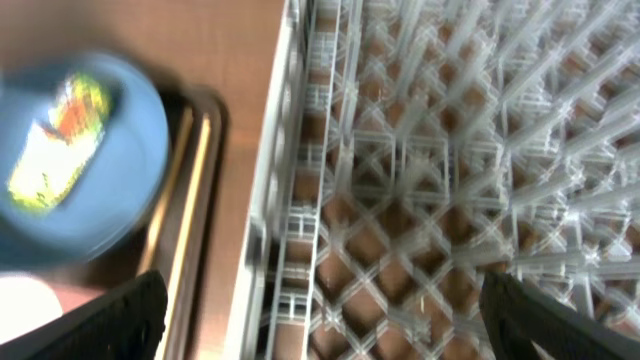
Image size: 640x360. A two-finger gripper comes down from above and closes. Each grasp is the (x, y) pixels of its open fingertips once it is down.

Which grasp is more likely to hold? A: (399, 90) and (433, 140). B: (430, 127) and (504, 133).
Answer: A

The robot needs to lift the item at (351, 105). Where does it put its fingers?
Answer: [[397, 107], [423, 126]]

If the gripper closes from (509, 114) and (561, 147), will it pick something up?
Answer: Yes

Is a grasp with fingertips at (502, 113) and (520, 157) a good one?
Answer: No

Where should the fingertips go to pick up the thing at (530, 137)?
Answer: [[524, 108], [547, 151]]

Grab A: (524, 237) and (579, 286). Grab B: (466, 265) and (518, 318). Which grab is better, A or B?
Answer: A

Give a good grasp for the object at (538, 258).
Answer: [[541, 275], [560, 245]]

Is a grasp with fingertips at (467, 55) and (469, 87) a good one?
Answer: Yes

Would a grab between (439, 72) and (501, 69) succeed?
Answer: Yes

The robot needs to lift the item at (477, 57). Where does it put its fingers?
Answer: [[453, 62], [488, 80]]

